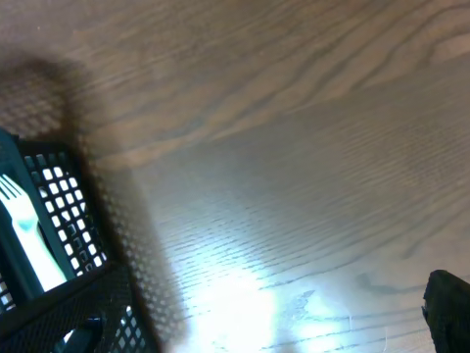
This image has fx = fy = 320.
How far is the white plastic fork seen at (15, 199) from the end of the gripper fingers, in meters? 0.313 meters
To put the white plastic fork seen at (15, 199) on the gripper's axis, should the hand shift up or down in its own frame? down
